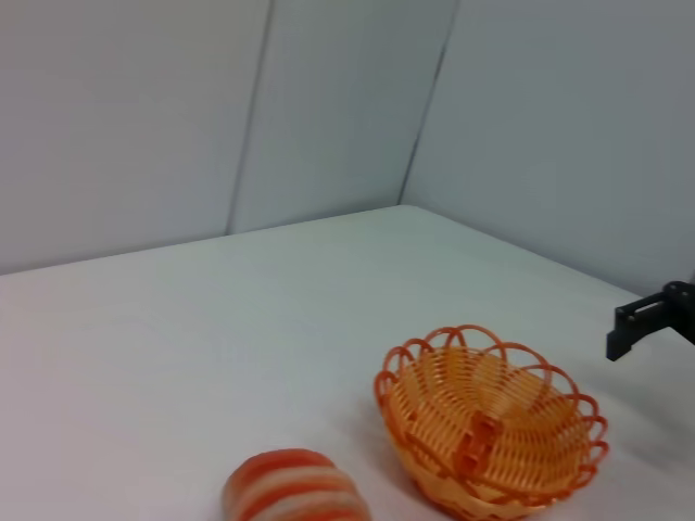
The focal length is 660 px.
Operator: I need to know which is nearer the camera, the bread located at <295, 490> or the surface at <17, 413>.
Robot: bread located at <295, 490>
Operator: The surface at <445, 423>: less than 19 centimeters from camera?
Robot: No
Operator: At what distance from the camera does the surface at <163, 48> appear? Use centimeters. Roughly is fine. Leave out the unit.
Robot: 46
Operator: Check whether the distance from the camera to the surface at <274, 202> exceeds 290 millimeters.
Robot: Yes
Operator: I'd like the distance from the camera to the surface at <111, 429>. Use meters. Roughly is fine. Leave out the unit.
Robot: 0.33
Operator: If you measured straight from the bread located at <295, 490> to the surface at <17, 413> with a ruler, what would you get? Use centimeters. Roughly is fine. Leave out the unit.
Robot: 15
